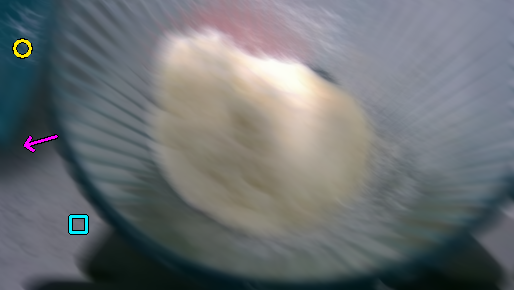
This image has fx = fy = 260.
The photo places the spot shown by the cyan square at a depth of 22.0 centimeters.
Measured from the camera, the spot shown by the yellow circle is 21.8 centimeters away.
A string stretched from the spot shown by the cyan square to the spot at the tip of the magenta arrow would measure 8.1 centimeters.
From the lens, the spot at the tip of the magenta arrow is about 21.9 centimeters away.
